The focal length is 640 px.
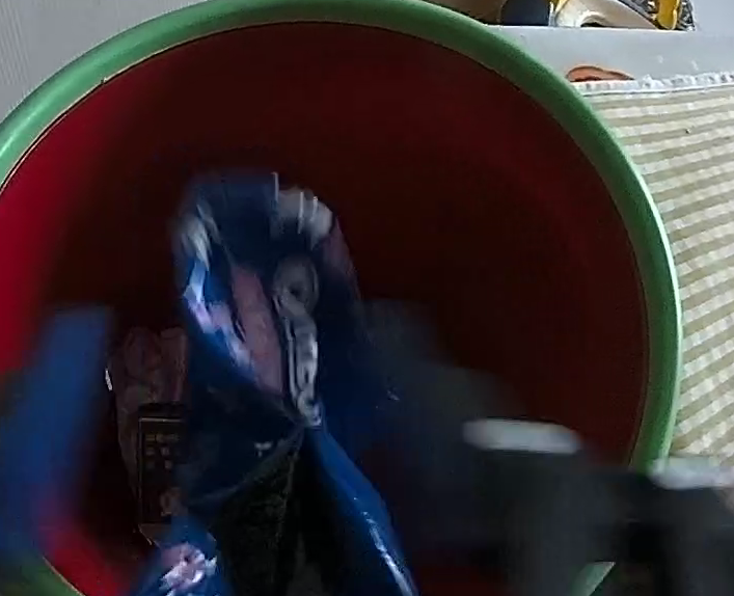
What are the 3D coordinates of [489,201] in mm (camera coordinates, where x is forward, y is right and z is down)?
(266, 52, -39)

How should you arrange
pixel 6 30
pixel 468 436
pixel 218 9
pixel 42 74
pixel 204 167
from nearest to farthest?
pixel 468 436
pixel 218 9
pixel 204 167
pixel 6 30
pixel 42 74

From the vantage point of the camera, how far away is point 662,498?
3.07 inches

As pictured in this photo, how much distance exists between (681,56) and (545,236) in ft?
0.564

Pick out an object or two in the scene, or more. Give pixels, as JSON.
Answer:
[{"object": "blue Oreo wrapper", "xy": [268, 437]}]

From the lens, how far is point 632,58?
0.307 meters

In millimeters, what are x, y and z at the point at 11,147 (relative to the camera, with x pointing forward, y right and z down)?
(172, -109, -44)

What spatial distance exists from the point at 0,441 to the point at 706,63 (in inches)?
15.34

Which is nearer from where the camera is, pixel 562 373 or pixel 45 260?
pixel 45 260

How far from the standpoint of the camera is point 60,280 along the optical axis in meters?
0.241

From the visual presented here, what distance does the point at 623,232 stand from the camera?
0.221 metres

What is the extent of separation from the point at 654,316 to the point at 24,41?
14.69 inches

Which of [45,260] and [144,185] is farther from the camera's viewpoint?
[144,185]

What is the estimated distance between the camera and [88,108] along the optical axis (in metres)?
0.199

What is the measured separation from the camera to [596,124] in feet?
0.727

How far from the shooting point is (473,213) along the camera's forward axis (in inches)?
10.81

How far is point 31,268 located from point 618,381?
0.215 m

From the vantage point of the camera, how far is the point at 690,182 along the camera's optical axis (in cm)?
28.1
